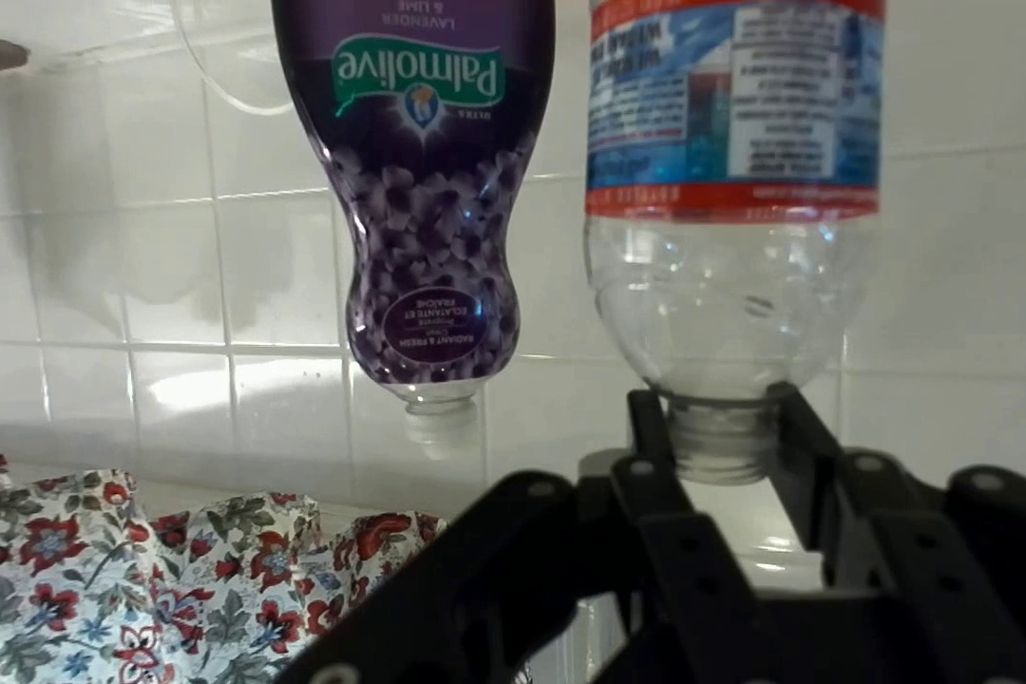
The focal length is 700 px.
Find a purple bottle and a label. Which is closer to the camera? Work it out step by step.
Purple bottle: pixel (419, 74), depth: about 24.2 cm
Label: pixel (735, 84), depth: about 12.8 cm
Compare the depths: 12.8 < 24.2
Closer: label
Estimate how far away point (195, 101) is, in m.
0.509
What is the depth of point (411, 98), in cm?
24.3
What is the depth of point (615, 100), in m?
0.141
